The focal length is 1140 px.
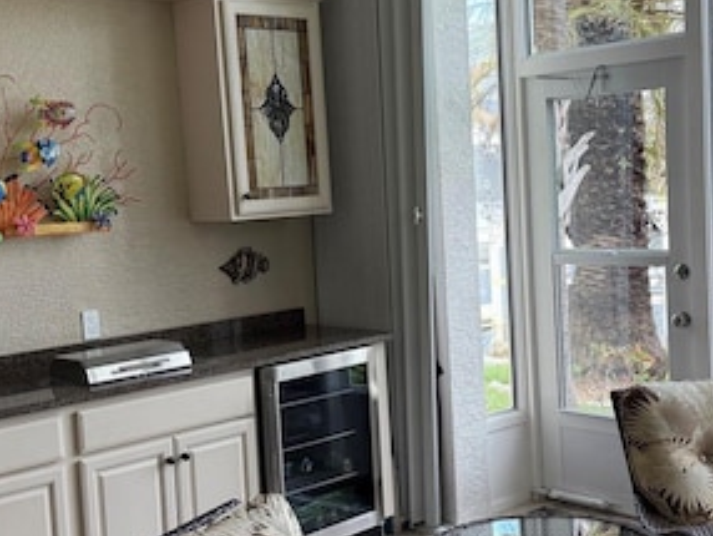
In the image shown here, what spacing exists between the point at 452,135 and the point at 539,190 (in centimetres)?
58

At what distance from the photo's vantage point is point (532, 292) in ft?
16.6

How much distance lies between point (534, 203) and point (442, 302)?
0.72 meters

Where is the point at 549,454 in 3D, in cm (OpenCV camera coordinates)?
(87, 84, 511)

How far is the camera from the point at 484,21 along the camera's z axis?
4966 mm

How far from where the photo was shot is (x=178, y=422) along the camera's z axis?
3.94 metres

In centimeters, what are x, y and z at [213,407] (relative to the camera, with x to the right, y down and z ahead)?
(-50, 49, 404)

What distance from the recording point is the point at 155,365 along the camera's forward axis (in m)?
3.97

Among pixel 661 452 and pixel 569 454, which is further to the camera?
pixel 569 454

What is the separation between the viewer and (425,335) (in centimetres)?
459

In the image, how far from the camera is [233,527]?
213 centimetres

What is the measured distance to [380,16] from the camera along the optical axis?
4.58 m

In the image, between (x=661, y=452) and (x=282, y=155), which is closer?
(x=661, y=452)

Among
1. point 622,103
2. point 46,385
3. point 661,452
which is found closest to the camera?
point 661,452

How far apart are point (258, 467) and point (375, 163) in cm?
134

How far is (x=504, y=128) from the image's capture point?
502 cm

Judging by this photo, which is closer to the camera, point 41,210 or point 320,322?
point 41,210

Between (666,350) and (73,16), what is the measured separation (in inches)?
105

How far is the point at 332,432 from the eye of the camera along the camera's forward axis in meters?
4.46

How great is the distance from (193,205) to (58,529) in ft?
4.77

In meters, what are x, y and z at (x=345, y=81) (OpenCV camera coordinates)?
(-0.04, -0.78, 4.77)

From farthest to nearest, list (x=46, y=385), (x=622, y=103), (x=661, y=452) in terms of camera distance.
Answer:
(x=622, y=103)
(x=46, y=385)
(x=661, y=452)

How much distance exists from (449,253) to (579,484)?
48.1 inches
